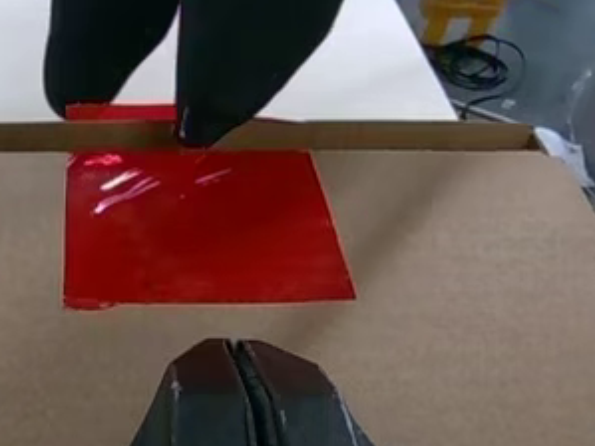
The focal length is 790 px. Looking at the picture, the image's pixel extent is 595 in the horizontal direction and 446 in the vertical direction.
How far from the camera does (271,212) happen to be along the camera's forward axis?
0.131 m

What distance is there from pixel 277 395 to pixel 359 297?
0.156 ft

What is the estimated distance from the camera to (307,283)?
120 millimetres

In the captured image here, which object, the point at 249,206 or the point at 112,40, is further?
the point at 112,40

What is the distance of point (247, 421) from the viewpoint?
0.227 feet

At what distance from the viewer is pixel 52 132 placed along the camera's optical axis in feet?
0.451

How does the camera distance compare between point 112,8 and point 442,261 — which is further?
point 112,8

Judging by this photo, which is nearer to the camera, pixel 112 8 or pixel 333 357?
pixel 333 357

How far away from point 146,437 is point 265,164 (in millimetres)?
76

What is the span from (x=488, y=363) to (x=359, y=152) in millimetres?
49

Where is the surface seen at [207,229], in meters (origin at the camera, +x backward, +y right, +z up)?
(-0.126, -0.015, -0.001)

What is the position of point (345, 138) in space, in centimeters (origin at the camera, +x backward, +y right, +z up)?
(-14.8, 0.8, 1.5)

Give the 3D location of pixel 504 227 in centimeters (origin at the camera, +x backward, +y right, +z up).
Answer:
(-13.8, 3.4, -0.1)

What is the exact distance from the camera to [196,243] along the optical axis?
4.86 inches

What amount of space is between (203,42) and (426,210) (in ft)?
0.152

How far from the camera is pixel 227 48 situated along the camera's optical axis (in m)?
0.132

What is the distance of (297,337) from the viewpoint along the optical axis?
112 millimetres

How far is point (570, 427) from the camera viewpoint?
108 millimetres

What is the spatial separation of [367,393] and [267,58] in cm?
6.1

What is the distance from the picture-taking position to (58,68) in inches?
7.48

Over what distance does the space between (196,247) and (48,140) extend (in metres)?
0.036
